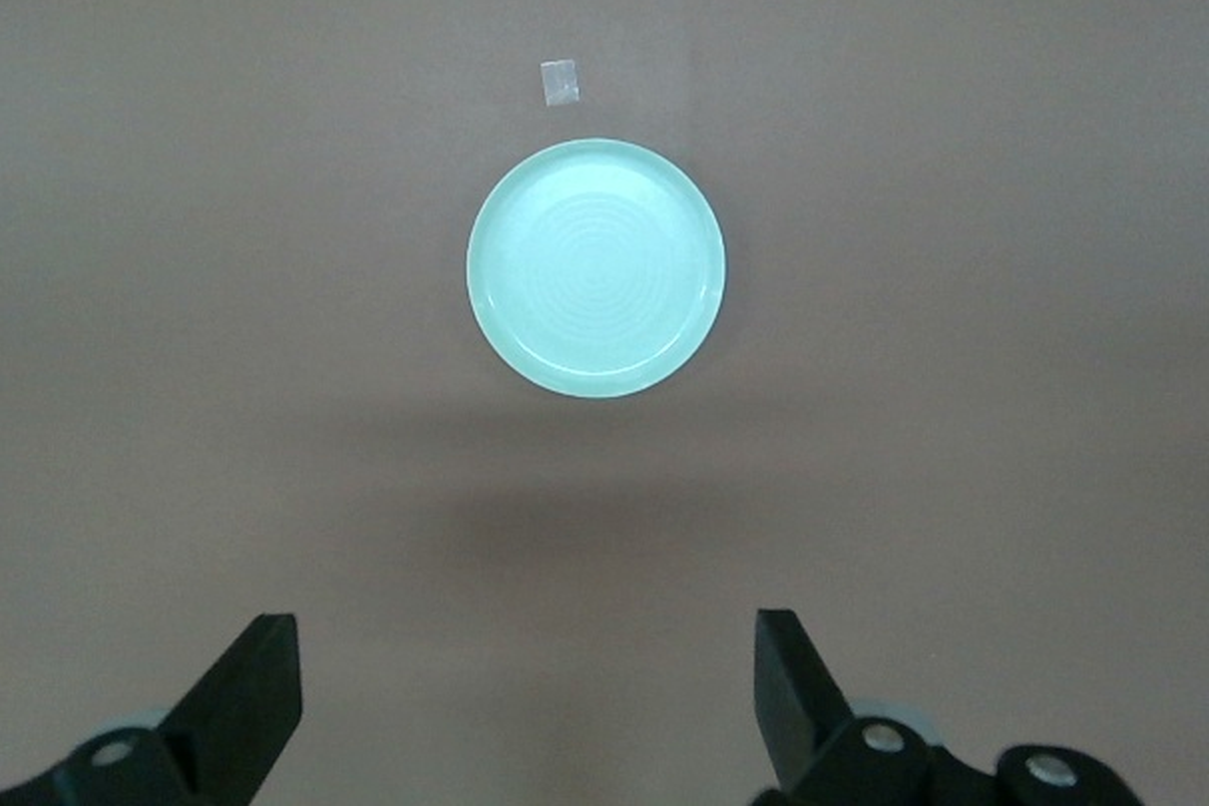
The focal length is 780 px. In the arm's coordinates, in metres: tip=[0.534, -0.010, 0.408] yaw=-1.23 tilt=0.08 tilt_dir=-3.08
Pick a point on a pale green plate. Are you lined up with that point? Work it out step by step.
Pale green plate: at (595, 246)
Spot straight below the gripper: (574, 329)
Offset right in the image ≈ 0.017 m
Offset up in the image ≈ 0.061 m
Image right, in the arm's axes = (cos(yaw), sin(yaw)) = (cos(-1.23), sin(-1.23)) = (0.334, -0.942)
Image up, in the arm's axes = (-sin(yaw), cos(yaw)) = (0.942, 0.334)
Move = offset right × image right + offset up × image up = 0.017 × (0.334, -0.942) + 0.061 × (0.942, 0.334) = (0.063, 0.004) m
Target = tip + move = (0.534, -0.010) + (0.063, 0.004) = (0.597, -0.006) m
Distance to move = √(0.063² + 0.004²) = 0.063 m
Lined up (within 0.02 m)? 0.063 ≥ 0.02, so no
